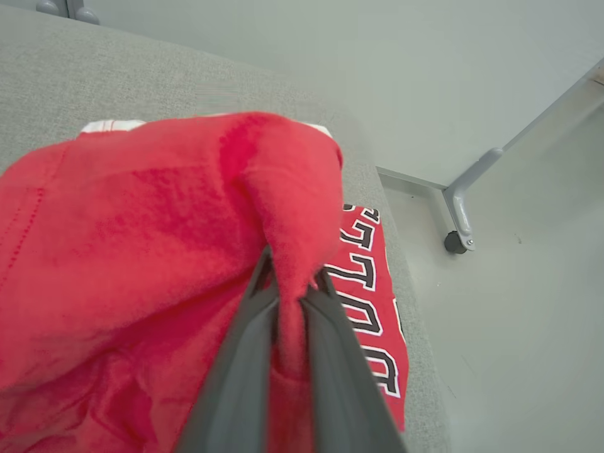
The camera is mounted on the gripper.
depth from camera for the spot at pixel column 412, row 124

The z-distance from the camera to the spot at pixel column 412, row 124 is 80.7 cm.

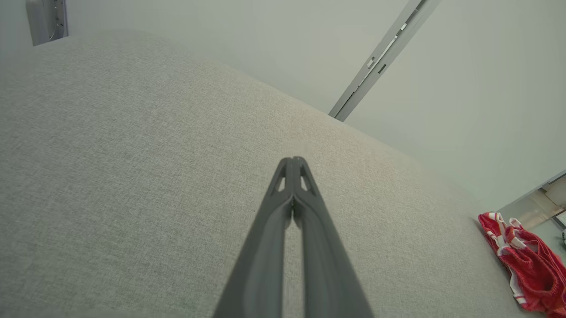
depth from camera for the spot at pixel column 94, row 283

The z-distance from the camera to the spot at pixel column 94, row 283 is 14.3 cm.

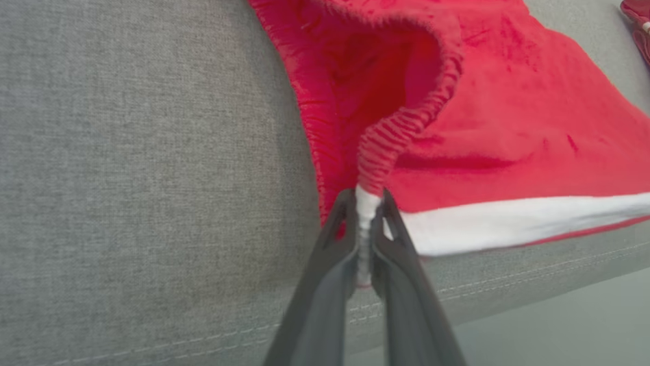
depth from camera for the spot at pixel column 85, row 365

The z-distance from the camera to the spot at pixel column 85, row 365 is 12.2 cm.

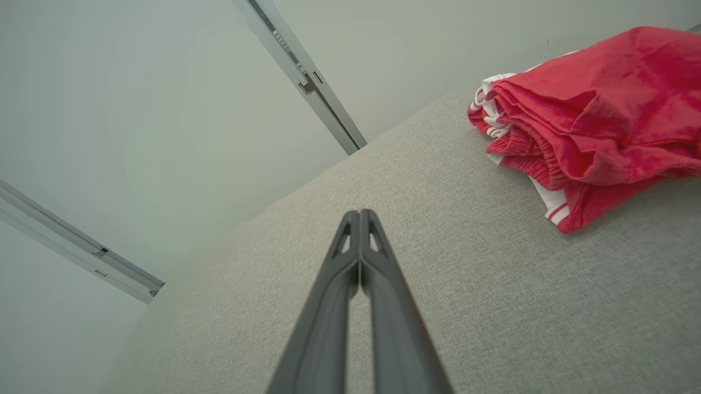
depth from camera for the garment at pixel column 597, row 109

The z-distance from the camera to the garment at pixel column 597, row 109 is 15.3 cm.

